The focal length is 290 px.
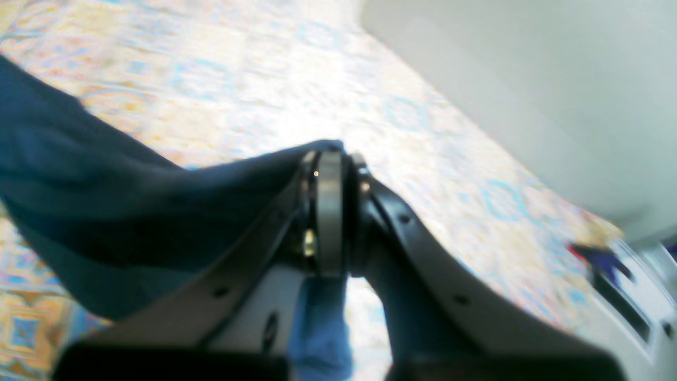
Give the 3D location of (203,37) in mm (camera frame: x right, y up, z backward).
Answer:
(-231, 262, -491)

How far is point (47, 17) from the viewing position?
416 mm

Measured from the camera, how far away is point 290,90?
0.494 metres

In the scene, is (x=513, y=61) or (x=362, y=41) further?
(x=362, y=41)

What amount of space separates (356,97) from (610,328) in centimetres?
57.7

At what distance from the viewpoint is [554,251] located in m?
0.505

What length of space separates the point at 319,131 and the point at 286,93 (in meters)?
0.089

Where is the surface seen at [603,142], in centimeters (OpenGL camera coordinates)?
(44.6, 8.2, -48.4)

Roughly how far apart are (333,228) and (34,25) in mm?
587

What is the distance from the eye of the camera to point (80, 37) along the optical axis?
0.417m

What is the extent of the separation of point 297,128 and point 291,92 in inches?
2.98

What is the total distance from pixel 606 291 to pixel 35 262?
2.631 feet

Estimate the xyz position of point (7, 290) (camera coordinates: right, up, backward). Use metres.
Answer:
(-0.314, -0.094, -0.268)

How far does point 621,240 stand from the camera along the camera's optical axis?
52.8 centimetres

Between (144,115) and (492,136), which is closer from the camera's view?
(144,115)

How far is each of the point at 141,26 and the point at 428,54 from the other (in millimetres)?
513

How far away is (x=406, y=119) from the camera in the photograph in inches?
21.65

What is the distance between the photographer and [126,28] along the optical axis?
44.9 centimetres

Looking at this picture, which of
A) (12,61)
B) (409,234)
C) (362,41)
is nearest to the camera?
(409,234)

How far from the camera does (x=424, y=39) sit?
1.886ft

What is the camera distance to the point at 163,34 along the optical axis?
1.531 ft

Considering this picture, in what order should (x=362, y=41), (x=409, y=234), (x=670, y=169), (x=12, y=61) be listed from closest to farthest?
(x=409, y=234)
(x=12, y=61)
(x=670, y=169)
(x=362, y=41)
